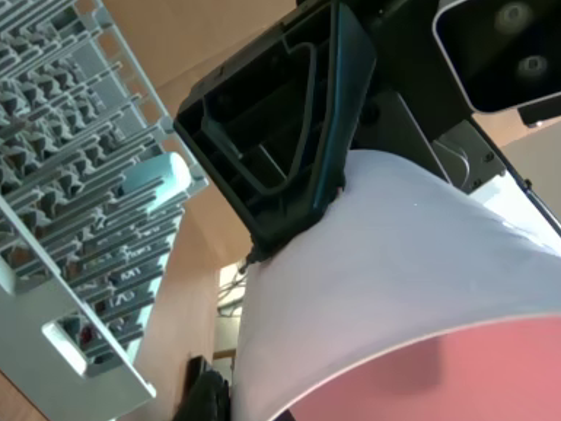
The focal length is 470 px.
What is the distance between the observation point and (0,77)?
1.640 ft

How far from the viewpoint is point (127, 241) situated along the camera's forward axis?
0.583m

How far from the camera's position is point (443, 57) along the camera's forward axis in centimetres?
17.1

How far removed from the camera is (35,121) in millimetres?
539

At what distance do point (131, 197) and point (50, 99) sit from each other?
16.3 centimetres

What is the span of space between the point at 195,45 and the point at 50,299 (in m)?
0.595

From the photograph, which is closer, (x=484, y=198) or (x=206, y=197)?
(x=484, y=198)

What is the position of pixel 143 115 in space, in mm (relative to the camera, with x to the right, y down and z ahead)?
(-235, -161, 792)

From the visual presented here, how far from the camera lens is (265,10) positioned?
0.815 meters

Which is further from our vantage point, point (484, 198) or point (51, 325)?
point (51, 325)

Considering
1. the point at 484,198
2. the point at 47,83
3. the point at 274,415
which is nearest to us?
the point at 274,415

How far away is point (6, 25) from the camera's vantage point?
549mm

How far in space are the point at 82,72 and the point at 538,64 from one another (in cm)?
68.6

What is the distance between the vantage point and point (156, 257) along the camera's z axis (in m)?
0.586

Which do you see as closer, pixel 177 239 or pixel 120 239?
pixel 120 239

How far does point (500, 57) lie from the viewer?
0.526 ft

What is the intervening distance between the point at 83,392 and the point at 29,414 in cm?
5.1

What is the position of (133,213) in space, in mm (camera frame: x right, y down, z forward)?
(-198, 4, 615)

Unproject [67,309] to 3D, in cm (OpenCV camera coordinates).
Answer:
(-16.8, 7.8, 35.3)

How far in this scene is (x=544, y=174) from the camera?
3655 mm

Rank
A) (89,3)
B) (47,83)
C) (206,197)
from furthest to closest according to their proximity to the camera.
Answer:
(206,197)
(89,3)
(47,83)
